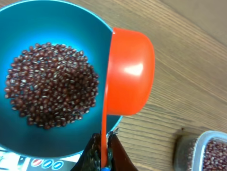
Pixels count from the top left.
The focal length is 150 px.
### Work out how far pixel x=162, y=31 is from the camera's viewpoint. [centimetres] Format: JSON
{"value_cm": 36.2}

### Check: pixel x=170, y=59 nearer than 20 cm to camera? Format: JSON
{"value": false}

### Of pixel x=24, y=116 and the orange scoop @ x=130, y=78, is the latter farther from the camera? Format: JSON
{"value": false}

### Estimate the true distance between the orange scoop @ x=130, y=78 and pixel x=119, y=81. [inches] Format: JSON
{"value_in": 0.3}

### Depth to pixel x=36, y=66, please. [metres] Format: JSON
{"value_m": 0.193}

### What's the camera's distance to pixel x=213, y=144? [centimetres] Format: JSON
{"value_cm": 31.8}

